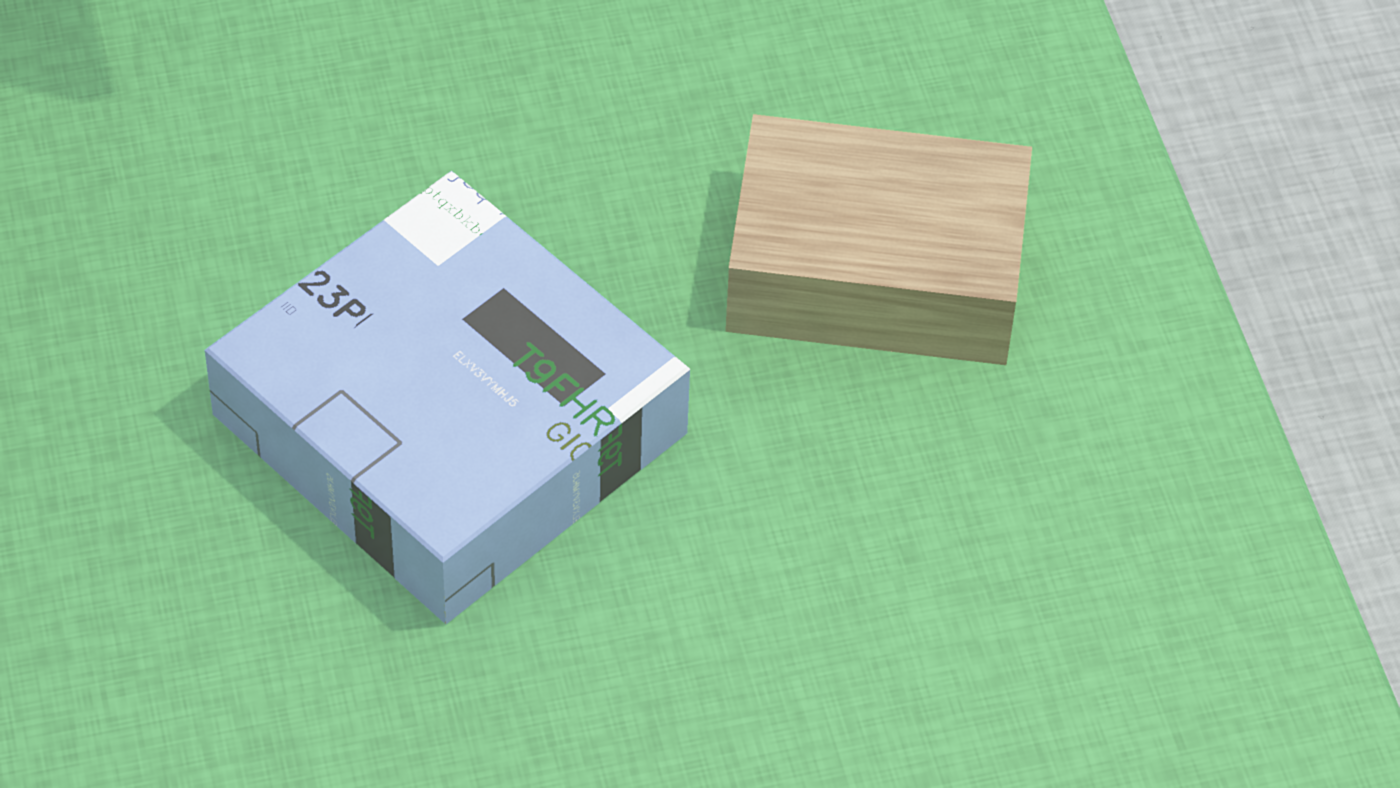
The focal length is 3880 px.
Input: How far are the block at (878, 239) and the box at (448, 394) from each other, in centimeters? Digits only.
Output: 11.8
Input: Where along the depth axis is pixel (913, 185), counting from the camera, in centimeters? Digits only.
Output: 98.7
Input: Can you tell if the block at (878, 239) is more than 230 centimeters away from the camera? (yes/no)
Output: No.
